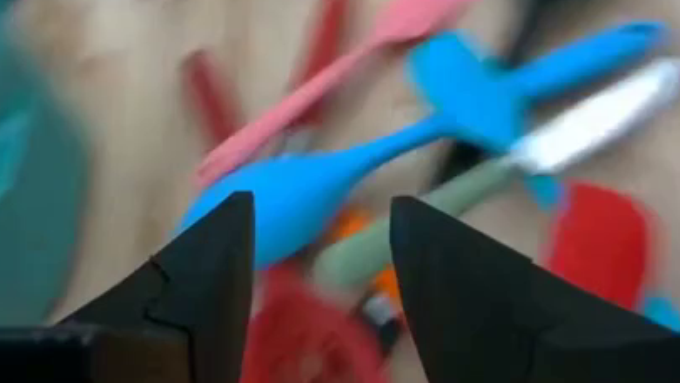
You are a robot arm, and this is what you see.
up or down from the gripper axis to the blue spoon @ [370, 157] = down
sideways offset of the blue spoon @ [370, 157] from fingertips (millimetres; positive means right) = 38
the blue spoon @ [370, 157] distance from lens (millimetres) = 276
